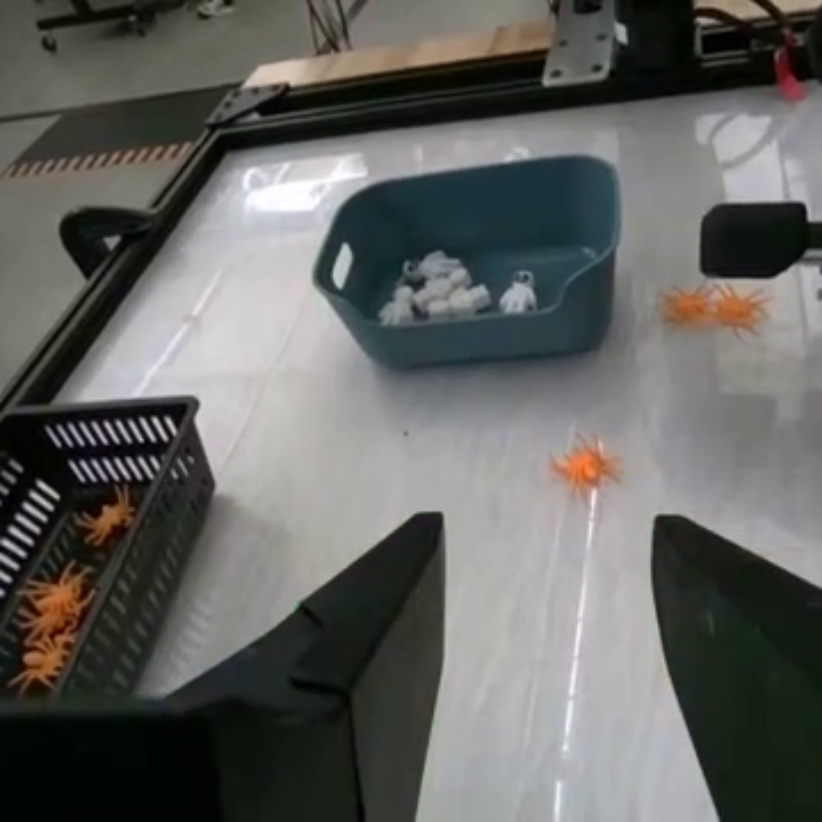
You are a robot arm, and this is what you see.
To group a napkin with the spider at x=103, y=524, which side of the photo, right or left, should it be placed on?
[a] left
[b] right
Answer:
a
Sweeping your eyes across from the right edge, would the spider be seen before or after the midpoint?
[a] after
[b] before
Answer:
a
